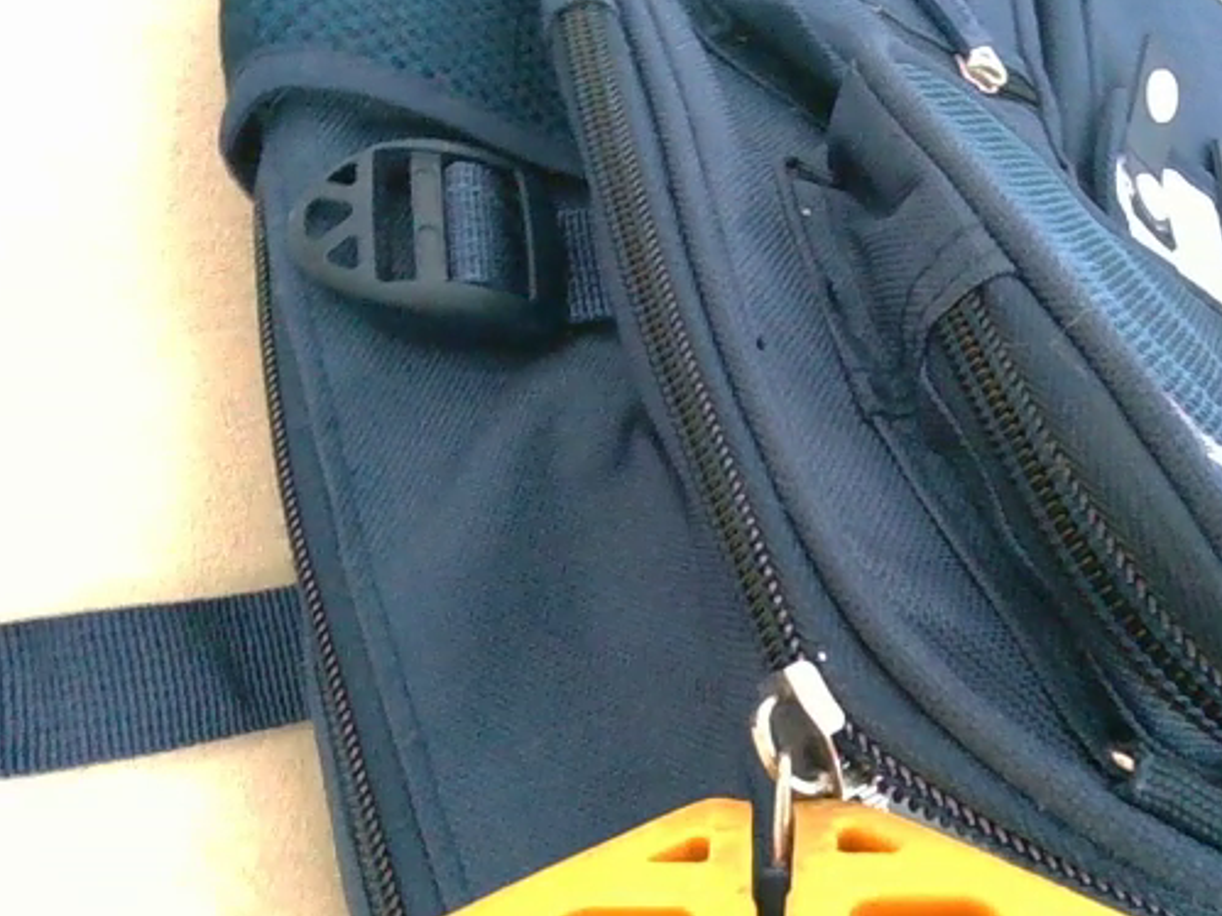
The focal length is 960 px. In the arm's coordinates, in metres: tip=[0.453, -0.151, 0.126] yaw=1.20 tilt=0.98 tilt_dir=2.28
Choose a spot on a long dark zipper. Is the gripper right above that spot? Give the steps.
Long dark zipper: at (368, 843)
Spot straight below the gripper: (548, 839)
Gap right in the picture ≈ -0.020 m
Gap up in the picture ≈ -0.001 m
Picture right, in the arm's axes = (cos(yaw), sin(yaw)) = (cos(1.20), sin(1.20)) = (0.362, 0.932)
Picture up, in the arm's axes = (-sin(yaw), cos(yaw)) = (-0.932, 0.362)
Move = gap right · picture right + gap up · picture up = -0.020 · (0.362, 0.932) + (-0.001) · (-0.932, 0.362) = (-0.006, -0.019) m
Goal = tip + move = (0.453, -0.151) + (-0.006, -0.019) = (0.447, -0.170) m
Length of the move = √((-0.006)² + (-0.019)²) = 0.01992 m
Lined up (within 0.02 m)? 0.01992 < 0.02, so yes
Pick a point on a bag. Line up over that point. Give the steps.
Bag: at (1054, 439)
Spot straight below the gripper: (548, 839)
Gap right in the picture ≈ 0.023 m
Gap up in the picture ≈ 0.041 m
Picture right, in the arm's axes = (cos(yaw), sin(yaw)) = (cos(1.20), sin(1.20)) = (0.362, 0.932)
Picture up, in the arm's axes = (-sin(yaw), cos(yaw)) = (-0.932, 0.362)
Move = gap right · picture right + gap up · picture up = 0.023 · (0.362, 0.932) + 0.041 · (-0.932, 0.362) = (-0.030, 0.036) m
Goal = tip + move = (0.453, -0.151) + (-0.030, 0.036) = (0.423, -0.115) m
Length of the move = √((-0.030)² + 0.036²) = 0.047 m
Lined up to begin with (within 0.02 m)? 0.047 ≥ 0.02, so no
